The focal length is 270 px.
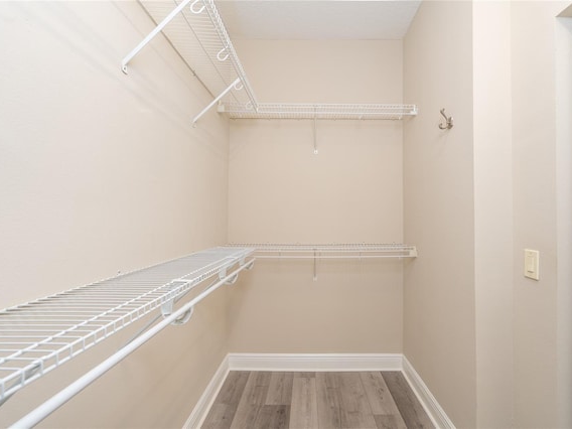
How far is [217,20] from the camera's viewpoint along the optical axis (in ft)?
3.51

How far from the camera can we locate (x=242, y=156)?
2.25 m

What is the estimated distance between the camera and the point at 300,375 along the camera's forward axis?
83.1 inches

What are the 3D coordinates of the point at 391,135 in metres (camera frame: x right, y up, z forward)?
(0.87, 0.65, 2.19)

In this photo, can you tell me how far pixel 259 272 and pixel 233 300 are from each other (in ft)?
1.04

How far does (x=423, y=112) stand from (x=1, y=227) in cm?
210

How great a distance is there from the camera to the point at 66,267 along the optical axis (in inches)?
31.1

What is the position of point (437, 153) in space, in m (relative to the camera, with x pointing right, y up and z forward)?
(0.92, 0.37, 1.60)

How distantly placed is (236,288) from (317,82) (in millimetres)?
1844

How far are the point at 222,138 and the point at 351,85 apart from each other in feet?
3.78

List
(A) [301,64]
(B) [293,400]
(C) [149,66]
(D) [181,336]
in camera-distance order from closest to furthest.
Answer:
(C) [149,66]
(D) [181,336]
(B) [293,400]
(A) [301,64]

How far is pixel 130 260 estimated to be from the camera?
105 cm

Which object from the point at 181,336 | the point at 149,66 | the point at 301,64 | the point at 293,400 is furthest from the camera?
the point at 301,64

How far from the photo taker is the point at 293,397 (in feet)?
6.08

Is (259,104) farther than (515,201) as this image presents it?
Yes

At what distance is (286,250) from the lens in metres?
2.13

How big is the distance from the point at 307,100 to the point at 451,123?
3.82ft

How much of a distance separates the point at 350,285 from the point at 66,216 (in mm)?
1918

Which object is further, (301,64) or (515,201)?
(301,64)

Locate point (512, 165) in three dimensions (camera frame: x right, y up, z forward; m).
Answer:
(1.03, 0.22, 1.20)

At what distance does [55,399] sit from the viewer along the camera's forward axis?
0.40 meters

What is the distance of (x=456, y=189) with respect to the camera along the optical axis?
4.53 ft

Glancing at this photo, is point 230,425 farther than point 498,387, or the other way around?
point 230,425
